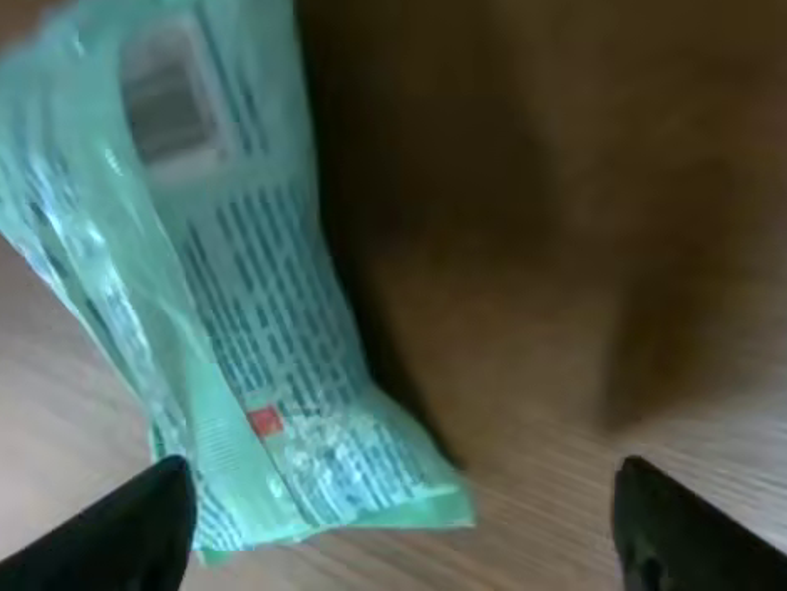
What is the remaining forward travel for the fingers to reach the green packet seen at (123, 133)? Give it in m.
0.015
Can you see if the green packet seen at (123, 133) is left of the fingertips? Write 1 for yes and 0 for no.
1
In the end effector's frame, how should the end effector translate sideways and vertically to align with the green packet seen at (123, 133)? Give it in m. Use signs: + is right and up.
-0.043, 0.058
